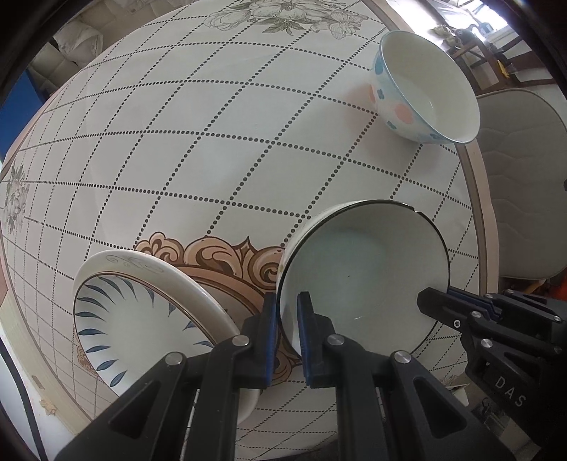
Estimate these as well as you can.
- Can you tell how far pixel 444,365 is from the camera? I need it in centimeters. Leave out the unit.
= 22.3
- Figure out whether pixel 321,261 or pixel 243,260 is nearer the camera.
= pixel 321,261
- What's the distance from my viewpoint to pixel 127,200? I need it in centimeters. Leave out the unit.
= 16.4
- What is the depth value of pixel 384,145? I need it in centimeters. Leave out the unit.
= 17.6
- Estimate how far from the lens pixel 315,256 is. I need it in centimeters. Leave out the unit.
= 15.0
